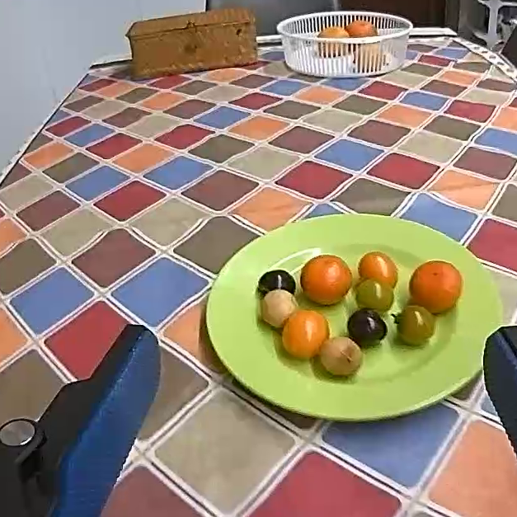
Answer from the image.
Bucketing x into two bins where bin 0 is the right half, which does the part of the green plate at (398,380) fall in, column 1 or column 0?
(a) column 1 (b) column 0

(b) column 0

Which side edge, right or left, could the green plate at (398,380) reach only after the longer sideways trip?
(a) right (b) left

(b) left

